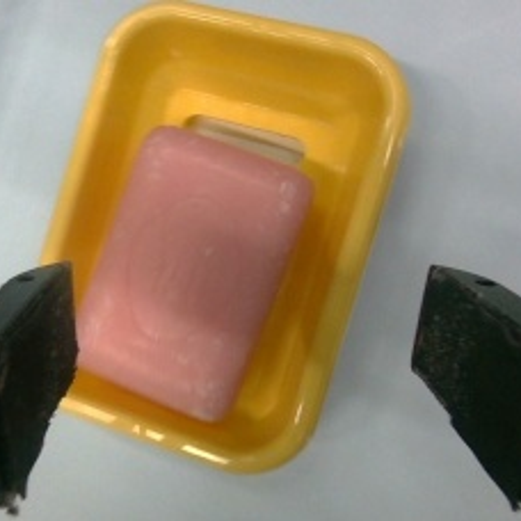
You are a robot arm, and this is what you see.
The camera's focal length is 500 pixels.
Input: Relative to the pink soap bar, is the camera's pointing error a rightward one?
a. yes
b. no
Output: a.
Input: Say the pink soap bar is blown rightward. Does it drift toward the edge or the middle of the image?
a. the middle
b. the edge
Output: a.
